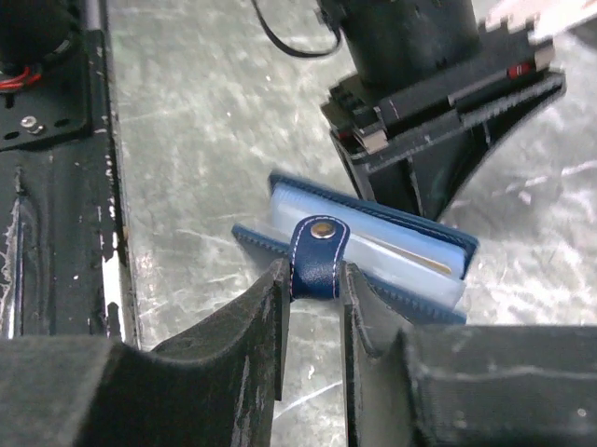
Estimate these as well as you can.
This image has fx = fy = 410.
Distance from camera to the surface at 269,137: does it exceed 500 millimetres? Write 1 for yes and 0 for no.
0

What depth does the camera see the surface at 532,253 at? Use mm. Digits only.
238

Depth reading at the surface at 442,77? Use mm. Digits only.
156

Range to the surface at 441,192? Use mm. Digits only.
200

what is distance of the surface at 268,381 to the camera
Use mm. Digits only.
90

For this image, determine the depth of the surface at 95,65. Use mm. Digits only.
343

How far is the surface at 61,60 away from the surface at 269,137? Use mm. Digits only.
180

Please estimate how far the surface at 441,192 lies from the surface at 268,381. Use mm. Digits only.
145

